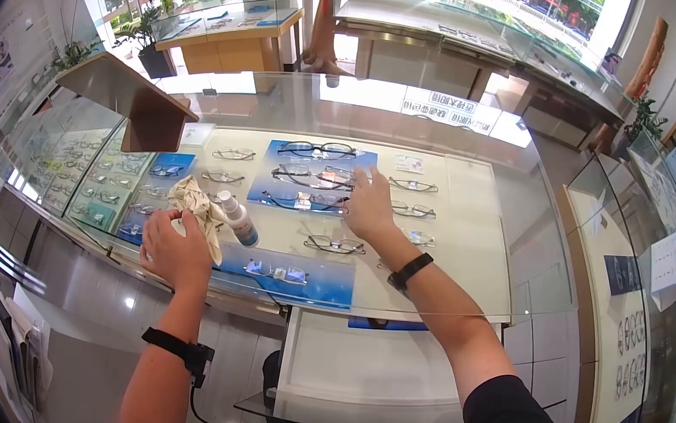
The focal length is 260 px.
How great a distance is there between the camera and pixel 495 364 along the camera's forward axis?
25.2 centimetres

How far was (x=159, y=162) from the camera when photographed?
0.702m

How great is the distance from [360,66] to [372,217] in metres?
1.799

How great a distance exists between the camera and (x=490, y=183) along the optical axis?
0.711m

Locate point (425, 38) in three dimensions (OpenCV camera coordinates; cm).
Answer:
(59.5, -120.7, 146.3)

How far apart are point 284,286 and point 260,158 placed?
15.30 inches

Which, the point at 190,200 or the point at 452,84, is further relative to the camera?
the point at 452,84

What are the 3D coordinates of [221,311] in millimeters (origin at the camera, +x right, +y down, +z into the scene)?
(-557, 475, 1101)

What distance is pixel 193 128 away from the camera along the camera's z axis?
30.47 inches

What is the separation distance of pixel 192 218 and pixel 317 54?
6.770ft

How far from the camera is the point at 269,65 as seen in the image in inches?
65.75

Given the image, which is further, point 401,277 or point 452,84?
point 452,84

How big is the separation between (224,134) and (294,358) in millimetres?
683

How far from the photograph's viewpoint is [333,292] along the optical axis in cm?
52.0

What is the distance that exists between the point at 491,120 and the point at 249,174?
2.920 meters

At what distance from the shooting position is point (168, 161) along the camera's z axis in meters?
0.701

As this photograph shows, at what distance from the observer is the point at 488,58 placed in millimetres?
1397

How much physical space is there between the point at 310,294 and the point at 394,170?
0.411 metres

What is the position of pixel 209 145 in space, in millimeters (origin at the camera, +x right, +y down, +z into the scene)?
(-409, -208, 745)

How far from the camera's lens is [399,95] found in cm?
262.8
